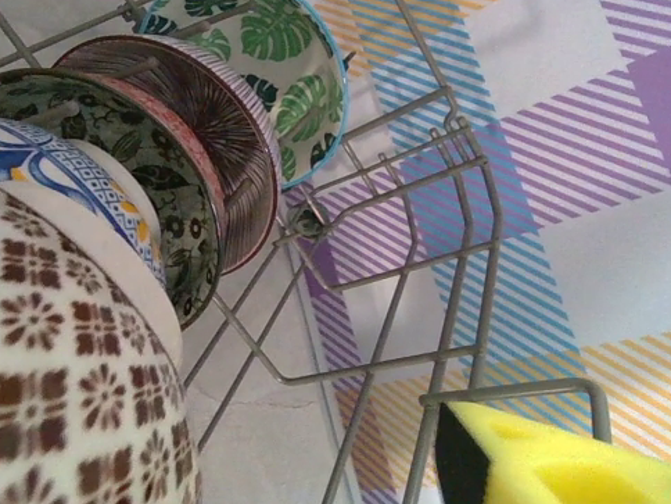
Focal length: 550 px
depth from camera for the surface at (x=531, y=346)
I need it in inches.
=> About 16.4 in.
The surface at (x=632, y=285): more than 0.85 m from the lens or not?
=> No.
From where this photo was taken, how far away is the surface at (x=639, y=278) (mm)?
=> About 378 mm.
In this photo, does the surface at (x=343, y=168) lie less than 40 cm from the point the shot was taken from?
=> No.
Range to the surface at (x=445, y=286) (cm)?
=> About 45.0 cm.
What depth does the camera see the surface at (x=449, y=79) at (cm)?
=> About 43.9 cm.
